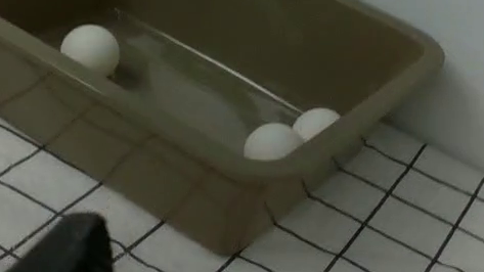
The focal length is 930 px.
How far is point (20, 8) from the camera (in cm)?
66.4
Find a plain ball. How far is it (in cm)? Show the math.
Position in the image: (90, 44)
Endpoints: (68, 33), (119, 59)
Apparent size = sqrt((119 - 68)**2 + (59 - 33)**2) = 57 px
Physical size ~ 3.8 cm
Distance from the camera = focal length * physical size / apparent size = 930 * 3.8 / 57 = 62.0 cm
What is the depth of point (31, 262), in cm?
10.1
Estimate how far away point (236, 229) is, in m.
0.507
